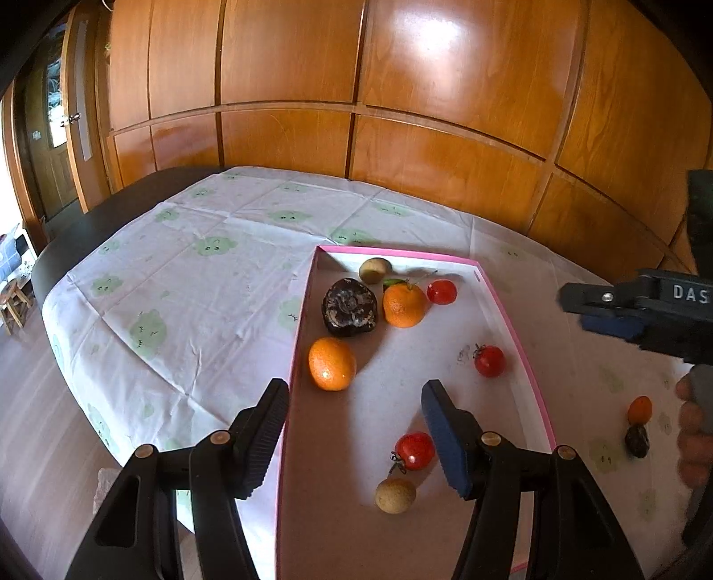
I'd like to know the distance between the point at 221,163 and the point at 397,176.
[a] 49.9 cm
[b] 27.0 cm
a
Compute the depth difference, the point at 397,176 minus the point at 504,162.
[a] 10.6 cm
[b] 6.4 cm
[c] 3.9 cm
a
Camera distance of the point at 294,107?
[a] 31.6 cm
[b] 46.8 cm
b
